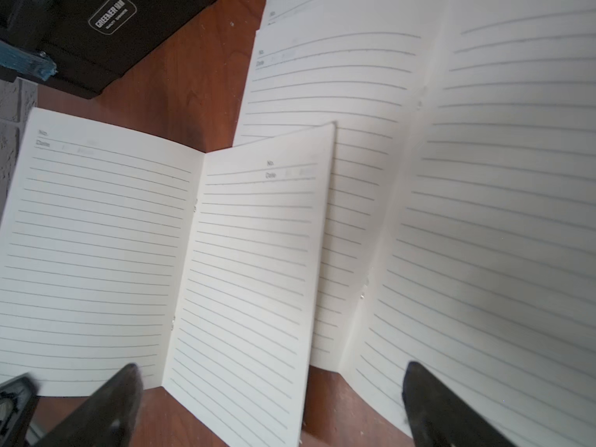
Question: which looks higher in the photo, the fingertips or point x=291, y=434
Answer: the fingertips

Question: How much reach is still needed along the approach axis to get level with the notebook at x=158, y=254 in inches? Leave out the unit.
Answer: 5.2

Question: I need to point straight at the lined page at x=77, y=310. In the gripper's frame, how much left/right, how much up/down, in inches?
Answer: left: 6.0 / down: 2.2

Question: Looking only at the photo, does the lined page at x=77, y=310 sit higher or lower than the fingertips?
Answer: higher

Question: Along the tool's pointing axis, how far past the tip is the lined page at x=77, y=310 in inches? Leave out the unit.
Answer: 3.6

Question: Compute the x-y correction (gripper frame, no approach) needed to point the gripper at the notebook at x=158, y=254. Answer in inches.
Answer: left: 4.0 / down: 1.2

